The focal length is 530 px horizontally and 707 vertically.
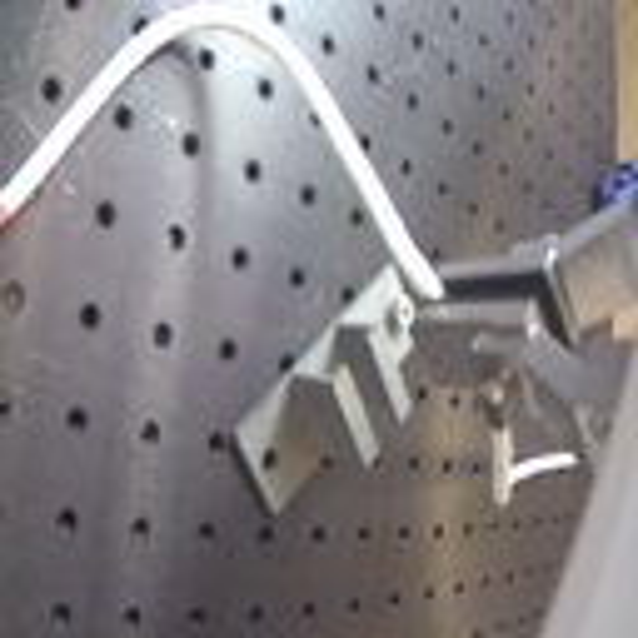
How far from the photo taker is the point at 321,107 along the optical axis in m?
0.17

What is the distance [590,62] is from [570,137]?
0.225 feet

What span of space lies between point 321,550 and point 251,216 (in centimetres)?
10.7

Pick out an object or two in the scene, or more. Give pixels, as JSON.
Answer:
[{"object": "cable", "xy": [221, 17]}]

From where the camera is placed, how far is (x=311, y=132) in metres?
0.20

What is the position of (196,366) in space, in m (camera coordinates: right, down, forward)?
(-0.044, 0.011, 0.179)

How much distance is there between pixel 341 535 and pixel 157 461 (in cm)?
8.8

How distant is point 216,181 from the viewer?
0.18 metres

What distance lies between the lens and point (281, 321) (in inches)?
7.83

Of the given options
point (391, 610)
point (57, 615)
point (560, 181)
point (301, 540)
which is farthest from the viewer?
point (560, 181)

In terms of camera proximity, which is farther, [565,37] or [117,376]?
[565,37]

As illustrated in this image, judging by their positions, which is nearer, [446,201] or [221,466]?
[221,466]

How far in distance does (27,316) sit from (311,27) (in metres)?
0.14

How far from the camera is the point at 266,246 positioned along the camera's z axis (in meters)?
0.19

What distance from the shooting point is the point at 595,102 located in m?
0.36

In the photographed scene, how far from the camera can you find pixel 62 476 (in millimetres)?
151

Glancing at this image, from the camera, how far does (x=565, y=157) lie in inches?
12.86

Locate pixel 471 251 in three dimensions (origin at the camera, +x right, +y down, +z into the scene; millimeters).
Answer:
(77, -28, 265)
